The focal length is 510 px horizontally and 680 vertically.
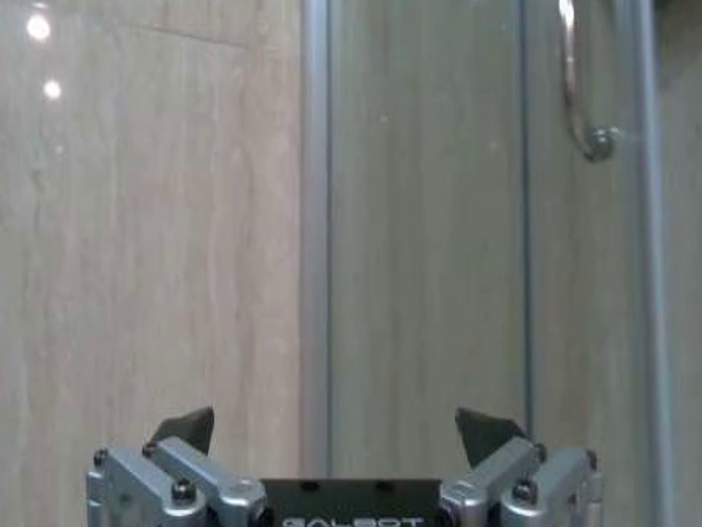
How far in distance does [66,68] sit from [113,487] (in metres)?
0.598

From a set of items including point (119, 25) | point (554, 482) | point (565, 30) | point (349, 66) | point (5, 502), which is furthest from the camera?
point (349, 66)

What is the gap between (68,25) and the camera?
614 mm

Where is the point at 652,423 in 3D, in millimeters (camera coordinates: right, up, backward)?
(211, -84, -375)

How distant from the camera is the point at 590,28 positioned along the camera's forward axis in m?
0.397

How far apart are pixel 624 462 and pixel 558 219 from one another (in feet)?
0.467

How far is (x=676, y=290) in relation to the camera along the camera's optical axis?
1.129 metres

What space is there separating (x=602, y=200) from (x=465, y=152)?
14.1 centimetres

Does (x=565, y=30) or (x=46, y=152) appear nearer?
(x=565, y=30)

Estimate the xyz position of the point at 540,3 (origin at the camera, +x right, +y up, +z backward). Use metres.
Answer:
(0.151, 0.157, -0.419)

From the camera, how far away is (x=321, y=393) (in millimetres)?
730

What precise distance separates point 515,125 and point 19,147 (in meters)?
0.561

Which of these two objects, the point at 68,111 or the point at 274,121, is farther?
the point at 274,121

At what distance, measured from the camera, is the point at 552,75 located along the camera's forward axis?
41.3 centimetres

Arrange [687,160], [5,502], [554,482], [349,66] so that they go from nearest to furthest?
[554,482] < [5,502] < [349,66] < [687,160]

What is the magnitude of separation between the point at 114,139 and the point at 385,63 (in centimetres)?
35.9

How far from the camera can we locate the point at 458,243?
516 mm

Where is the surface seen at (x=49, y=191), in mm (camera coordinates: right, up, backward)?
(-376, 67, -598)

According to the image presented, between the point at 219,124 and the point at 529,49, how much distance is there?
434mm

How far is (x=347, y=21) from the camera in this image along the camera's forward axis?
74.8 centimetres

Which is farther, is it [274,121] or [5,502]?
[274,121]

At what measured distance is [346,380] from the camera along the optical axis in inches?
27.85

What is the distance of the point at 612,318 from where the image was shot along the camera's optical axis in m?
0.395
